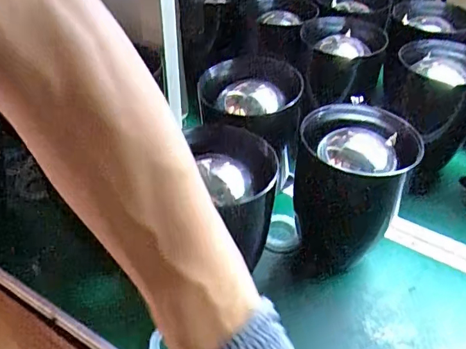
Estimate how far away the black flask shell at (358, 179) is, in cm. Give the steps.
Edges: (336, 104), (336, 273)
Real size ~ 20.6 cm
Size in pixels = 273 - 104 = 169 px
Focal length ~ 470 px
Distance from the camera = focal length * real size / size in pixels = 470 * 20.6 / 169 = 57.3 cm
